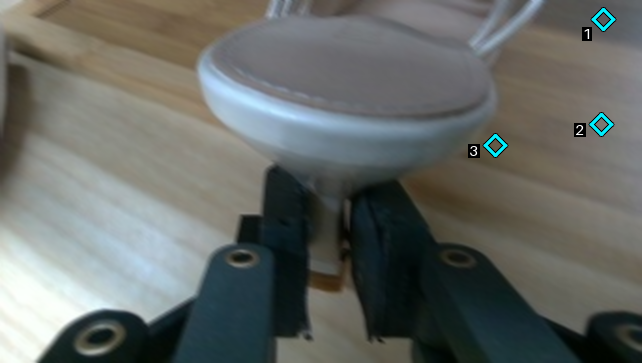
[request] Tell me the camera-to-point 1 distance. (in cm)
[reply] Depth: 21.6 cm.
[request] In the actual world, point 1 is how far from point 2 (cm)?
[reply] Best guess: 8.2 cm.
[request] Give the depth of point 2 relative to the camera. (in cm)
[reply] It's about 17.0 cm away.
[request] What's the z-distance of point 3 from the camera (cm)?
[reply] 16.4 cm, roughly.
